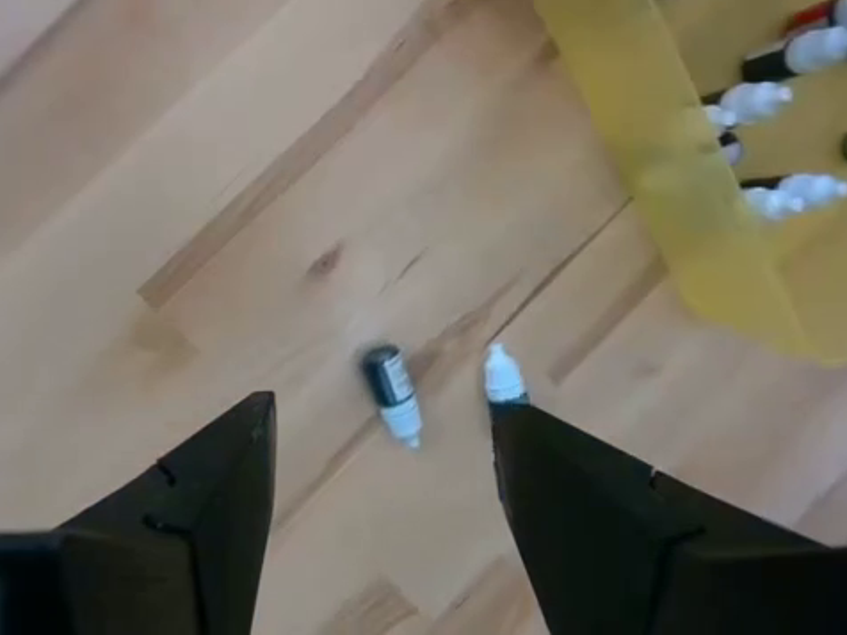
Report the distance the yellow tray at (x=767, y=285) lies ahead of the fingertips along the gripper's heading. In centimeters, please. 13.3
Operator question: is the yellow tray on the right of the gripper? (yes/no) yes
Determine if the end effector, advanced 11 cm along its pointing direction, would still be short of the white cap at (x=822, y=47). (yes/no) yes
The small bottle at (x=383, y=367) closer than 26 cm to the fingertips? (yes/no) yes
Shift the hand to face the white cap at (x=822, y=47): how much over and up or down? In centimeters, please. Use signs: + is left and down. -20.4, -8.3
